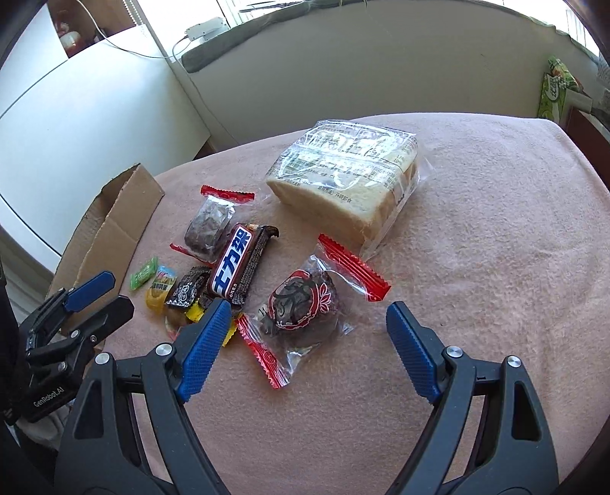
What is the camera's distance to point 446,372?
0.061 meters

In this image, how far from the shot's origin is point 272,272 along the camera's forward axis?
165mm

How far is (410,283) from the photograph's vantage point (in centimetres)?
12.7

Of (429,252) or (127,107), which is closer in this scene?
(429,252)

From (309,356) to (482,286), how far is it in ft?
0.357

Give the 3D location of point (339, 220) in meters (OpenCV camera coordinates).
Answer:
(0.020, -0.012, 0.143)

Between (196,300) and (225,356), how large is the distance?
0.050m

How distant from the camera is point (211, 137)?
0.713 meters

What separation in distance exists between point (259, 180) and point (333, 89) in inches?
18.89

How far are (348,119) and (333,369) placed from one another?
659mm

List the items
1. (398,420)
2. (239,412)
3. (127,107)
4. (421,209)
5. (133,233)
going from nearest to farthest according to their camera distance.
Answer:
(398,420), (239,412), (421,209), (133,233), (127,107)

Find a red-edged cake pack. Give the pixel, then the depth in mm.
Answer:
(300, 304), 115 mm

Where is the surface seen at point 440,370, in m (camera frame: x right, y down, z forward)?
(0.045, 0.044, 0.061)

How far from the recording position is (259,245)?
16.6cm

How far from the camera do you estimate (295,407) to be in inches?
4.13

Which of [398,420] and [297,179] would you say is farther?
[297,179]

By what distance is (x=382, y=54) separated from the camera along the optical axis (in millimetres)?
432

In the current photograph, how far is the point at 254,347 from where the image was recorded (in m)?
0.124
